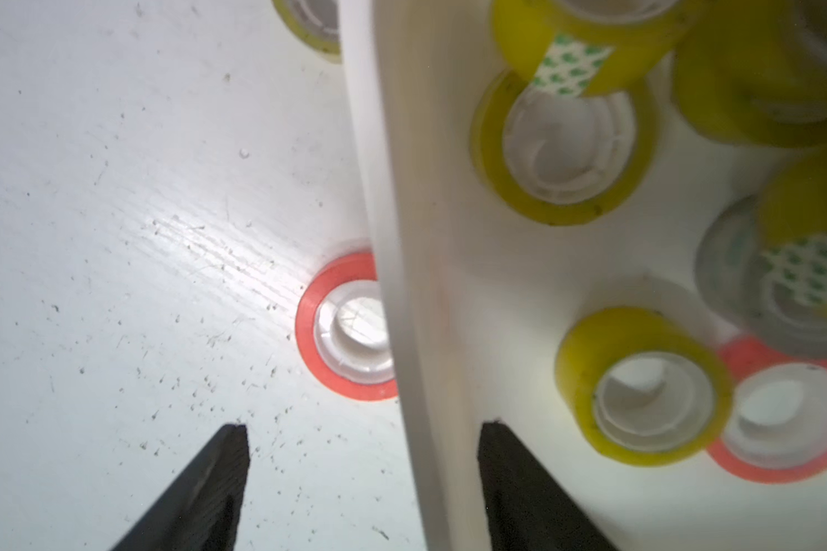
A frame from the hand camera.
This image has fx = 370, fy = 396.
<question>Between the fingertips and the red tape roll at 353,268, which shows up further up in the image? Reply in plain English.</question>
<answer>In the image, the red tape roll at 353,268 appears further up.</answer>
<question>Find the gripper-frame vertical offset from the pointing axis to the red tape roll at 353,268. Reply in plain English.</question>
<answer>Moving 0.013 m up aligns it.</answer>
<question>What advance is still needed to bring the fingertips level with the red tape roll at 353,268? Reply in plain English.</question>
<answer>The red tape roll at 353,268: 0.057 m.</answer>
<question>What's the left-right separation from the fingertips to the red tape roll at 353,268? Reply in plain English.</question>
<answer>Approximately 0.003 m to the left.</answer>
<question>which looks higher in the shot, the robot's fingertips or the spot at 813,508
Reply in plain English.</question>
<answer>In the shot, the robot's fingertips appear higher than the spot at 813,508.</answer>
